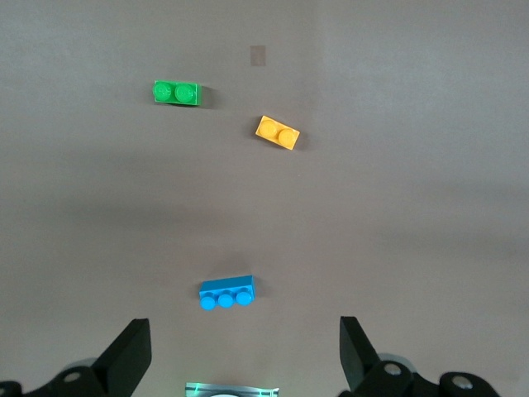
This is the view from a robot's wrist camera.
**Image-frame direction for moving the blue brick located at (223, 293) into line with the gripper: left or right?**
Right

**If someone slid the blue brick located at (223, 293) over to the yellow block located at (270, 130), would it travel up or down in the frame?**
Up

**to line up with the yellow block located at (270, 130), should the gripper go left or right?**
Right

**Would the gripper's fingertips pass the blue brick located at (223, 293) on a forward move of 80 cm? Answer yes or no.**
Yes

